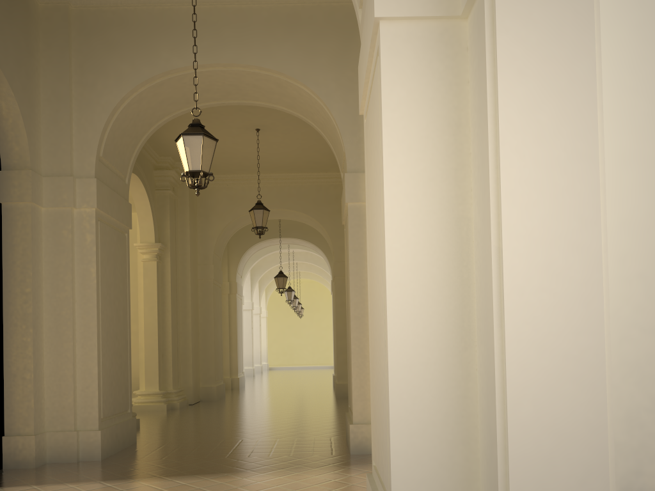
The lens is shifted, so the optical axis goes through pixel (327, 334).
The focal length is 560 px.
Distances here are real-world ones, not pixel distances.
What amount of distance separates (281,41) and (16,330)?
18.0ft

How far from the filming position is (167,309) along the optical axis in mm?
14677

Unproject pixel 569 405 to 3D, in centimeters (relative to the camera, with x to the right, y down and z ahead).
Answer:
(133, 38, 307)

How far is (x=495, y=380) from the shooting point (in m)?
3.11

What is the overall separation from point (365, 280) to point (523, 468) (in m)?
5.17

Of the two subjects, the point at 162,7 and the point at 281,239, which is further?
the point at 281,239

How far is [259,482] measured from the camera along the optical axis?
21.0 feet

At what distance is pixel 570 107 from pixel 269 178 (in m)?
14.1

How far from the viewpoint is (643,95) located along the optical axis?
194 inches

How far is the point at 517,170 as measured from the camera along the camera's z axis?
3.10 meters

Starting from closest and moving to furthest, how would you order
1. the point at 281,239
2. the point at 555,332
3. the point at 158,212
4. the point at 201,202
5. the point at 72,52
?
1. the point at 555,332
2. the point at 72,52
3. the point at 158,212
4. the point at 201,202
5. the point at 281,239

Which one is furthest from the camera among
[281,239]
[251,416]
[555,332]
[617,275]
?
[281,239]

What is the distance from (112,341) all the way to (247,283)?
2154 centimetres

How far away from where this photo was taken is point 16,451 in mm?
7456

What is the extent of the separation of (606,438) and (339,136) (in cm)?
636

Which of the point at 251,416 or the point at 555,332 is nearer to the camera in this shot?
the point at 555,332

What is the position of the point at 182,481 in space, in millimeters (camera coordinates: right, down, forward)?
(-1691, 1708, 6537)

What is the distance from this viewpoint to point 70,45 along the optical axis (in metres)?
7.98

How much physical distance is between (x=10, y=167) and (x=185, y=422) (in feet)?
19.7

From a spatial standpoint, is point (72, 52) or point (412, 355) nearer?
point (412, 355)

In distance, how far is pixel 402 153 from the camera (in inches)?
137

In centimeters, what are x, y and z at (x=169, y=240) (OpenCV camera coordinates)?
(-414, -249, 1471)

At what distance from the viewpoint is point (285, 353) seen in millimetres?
43074
